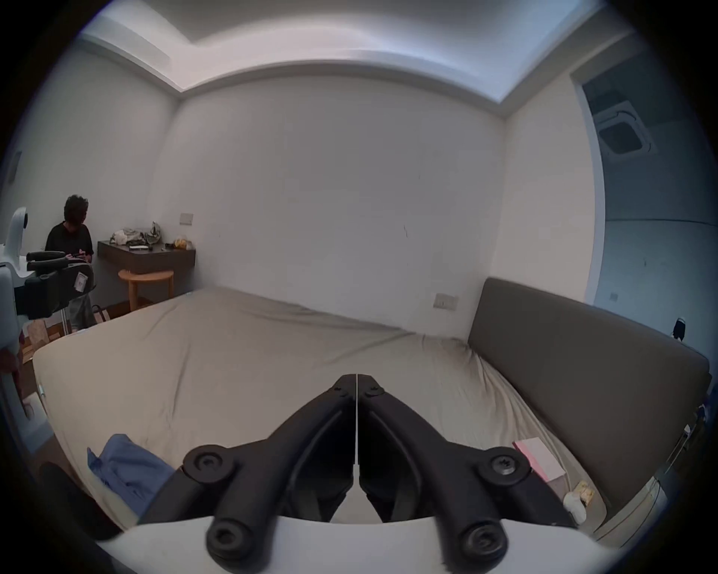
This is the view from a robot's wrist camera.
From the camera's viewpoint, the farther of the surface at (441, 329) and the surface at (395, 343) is the surface at (441, 329).
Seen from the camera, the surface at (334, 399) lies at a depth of 0.09 m.
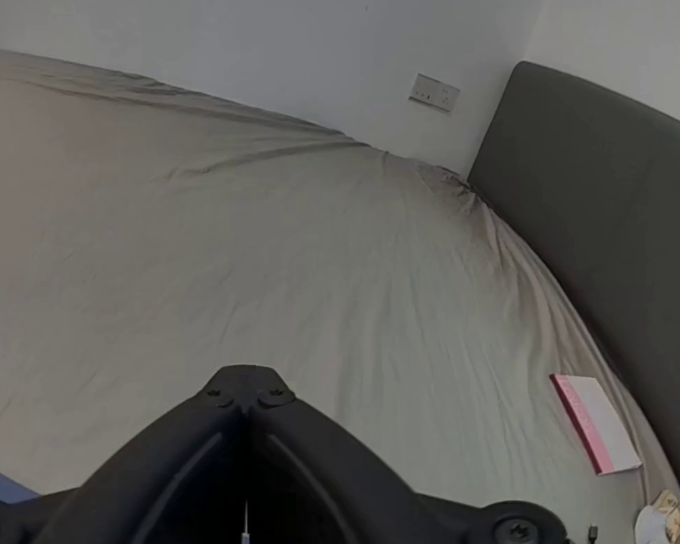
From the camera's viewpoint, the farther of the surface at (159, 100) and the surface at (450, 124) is the surface at (450, 124).
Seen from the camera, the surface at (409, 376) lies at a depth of 0.53 m.
